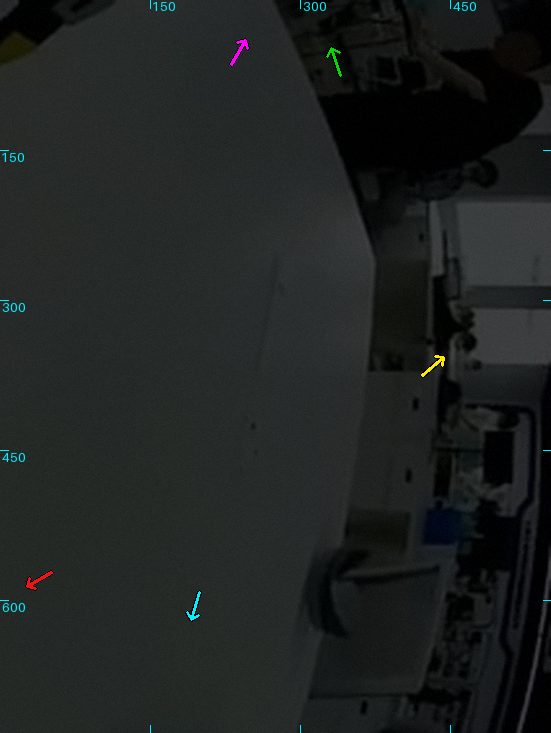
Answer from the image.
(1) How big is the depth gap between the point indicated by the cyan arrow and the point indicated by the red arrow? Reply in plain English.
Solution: The distance from the camera to the point indicated by the cyan arrow minus the distance to the point indicated by the red arrow comes out to 8.3 inches.
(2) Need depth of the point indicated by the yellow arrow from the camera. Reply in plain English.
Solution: The point indicated by the yellow arrow appears at a camera distance of 145.2 inches.
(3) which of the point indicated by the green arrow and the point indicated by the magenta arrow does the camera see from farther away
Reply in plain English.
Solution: Of the point indicated by the green arrow and the point indicated by the magenta arrow, the one sitting further away is the point indicated by the green arrow.
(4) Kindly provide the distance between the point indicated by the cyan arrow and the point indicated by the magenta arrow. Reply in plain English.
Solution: The estimated distance from the point indicated by the magenta arrow to the point indicated by the cyan arrow is 29.8 inches.
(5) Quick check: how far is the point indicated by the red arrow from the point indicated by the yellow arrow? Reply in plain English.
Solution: As the crow flies, the point indicated by the red arrow to the point indicated by the yellow arrow is 143.2 inches.
